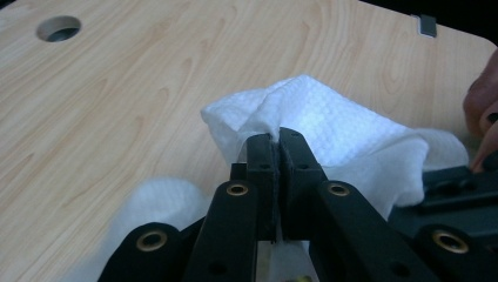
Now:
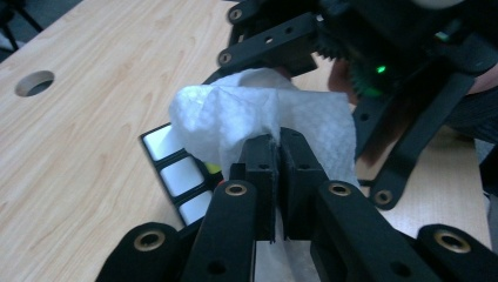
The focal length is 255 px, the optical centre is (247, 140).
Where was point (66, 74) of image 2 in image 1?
[94, 24]
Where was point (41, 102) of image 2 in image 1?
[67, 50]
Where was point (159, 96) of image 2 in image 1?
[199, 64]
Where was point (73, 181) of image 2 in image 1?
[107, 140]
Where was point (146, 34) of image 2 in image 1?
out of view
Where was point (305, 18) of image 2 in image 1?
moved
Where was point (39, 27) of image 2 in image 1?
out of view
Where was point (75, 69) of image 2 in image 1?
[105, 20]
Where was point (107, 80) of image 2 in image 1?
[141, 37]
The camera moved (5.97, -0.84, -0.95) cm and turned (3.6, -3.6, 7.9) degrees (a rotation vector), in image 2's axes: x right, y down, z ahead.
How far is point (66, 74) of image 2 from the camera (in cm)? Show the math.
Match in image 1: (94, 24)
Lens distortion: small
With the camera's turn undone = (94, 24) rotated by (-3.6, 3.6, -7.9) degrees = (106, 66)
Parallax in x = 106 - 66 = 40 px
Pixels from centre = 106 - 247 = -141 px
Depth = (focal length * move right - pixels from centre * move ahead) / parallax = (255 * 5.97 - (-141) * (-0.95)) / 40 = (1522.35 - 133.95) / 40 = 1388.4 / 40 = 34.7 cm
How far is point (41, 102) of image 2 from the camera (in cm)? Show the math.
Match in image 1: (67, 50)
Lens distortion: small
With the camera's turn undone = (67, 50) rotated by (-3.6, 3.6, -7.9) degrees = (84, 94)
Parallax in x = 84 - 41 = 43 px
Pixels from centre = 84 - 247 = -163 px
Depth = (focal length * move right - pixels from centre * move ahead) / parallax = (255 * 5.97 - (-163) * (-0.95)) / 43 = (1522.35 - 154.85) / 43 = 1367.5 / 43 = 31.8 cm
